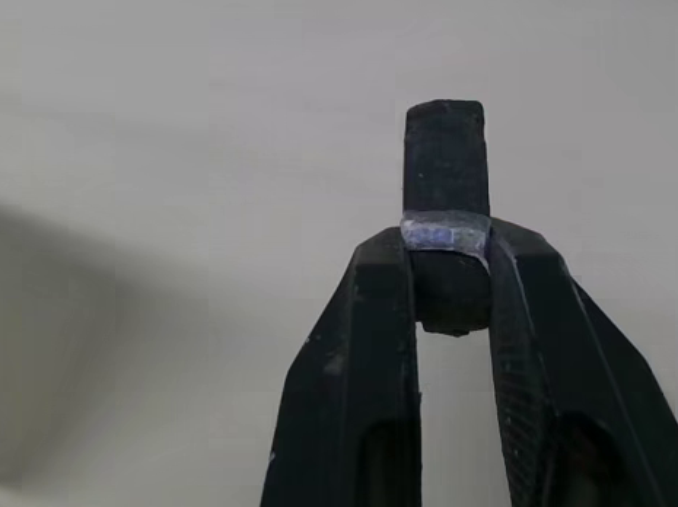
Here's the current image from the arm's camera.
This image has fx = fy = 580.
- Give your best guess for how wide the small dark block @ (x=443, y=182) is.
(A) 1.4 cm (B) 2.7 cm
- (A) 1.4 cm
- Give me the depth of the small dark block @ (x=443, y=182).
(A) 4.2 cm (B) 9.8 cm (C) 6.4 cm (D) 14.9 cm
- (B) 9.8 cm
